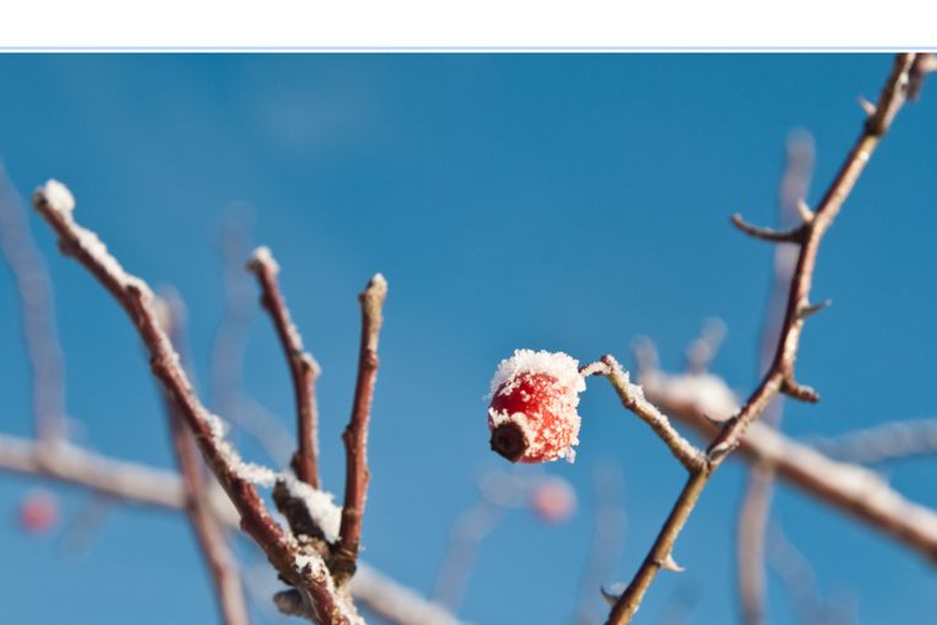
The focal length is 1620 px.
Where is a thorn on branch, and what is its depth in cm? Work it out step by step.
Pixel: (771, 232)
Edge pixels: (729, 220), (807, 236)
Apparent size = sqrt((807 - 729)^2 + (236 - 220)^2) = 80 px
Actual size: about 1.0 cm
Depth = focal length * actual size / apparent size = 1620 * 1.0 / 80 = 20.2 cm
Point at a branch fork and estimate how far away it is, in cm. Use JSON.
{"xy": [241, 479], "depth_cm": 18.3}
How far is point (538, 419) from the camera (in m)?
0.176
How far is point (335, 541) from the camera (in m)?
0.188
